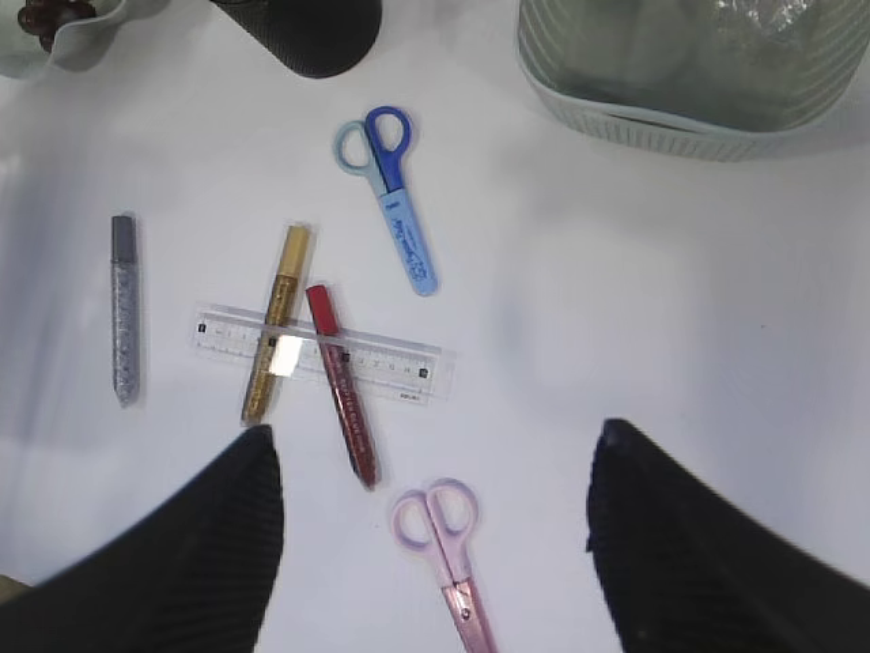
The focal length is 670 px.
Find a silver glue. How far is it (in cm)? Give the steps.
Pixel: (121, 306)
Endpoints: (124, 215), (127, 404)
Size in pixels = sqrt((127 - 124)**2 + (404 - 215)**2) = 189 px
Actual size ~ 12.9 cm
Depth = focal length * actual size / size in pixels = 670 * 12.9 / 189 = 45.7 cm
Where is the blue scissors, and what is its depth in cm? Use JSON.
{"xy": [396, 197], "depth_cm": 41.3}
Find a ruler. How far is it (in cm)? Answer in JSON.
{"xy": [320, 351], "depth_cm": 41.5}
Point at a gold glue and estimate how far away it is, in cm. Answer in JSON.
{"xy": [275, 320], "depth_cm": 42.3}
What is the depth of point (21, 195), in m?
0.497
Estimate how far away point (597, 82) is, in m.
0.391
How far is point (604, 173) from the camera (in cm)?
38.9
